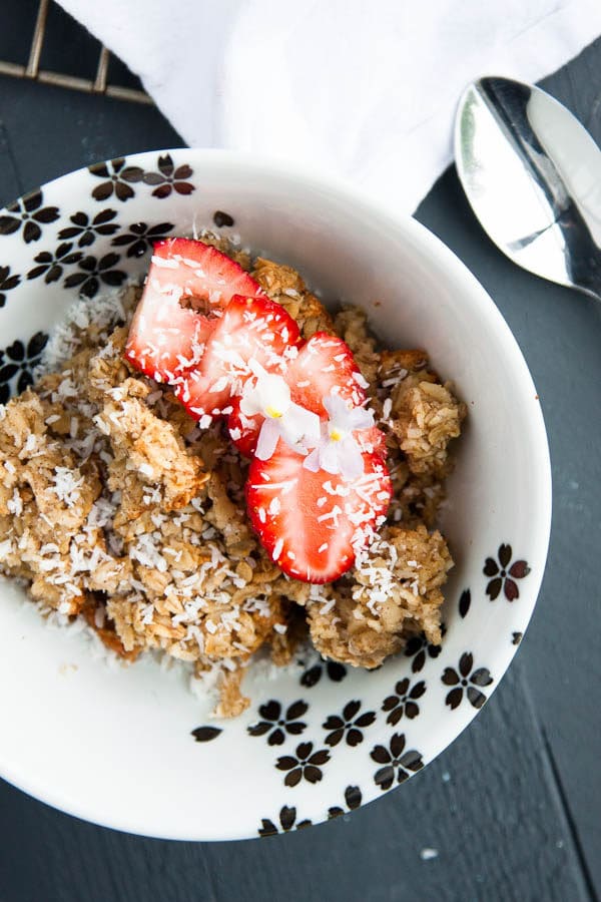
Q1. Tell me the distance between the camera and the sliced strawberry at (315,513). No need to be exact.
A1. 0.29 meters

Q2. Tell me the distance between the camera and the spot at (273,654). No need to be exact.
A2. 0.31 meters

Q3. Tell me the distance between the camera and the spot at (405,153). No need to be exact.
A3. 0.34 meters

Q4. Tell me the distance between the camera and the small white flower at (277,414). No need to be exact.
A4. 0.27 meters

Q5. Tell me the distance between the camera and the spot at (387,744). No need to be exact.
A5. 0.29 meters

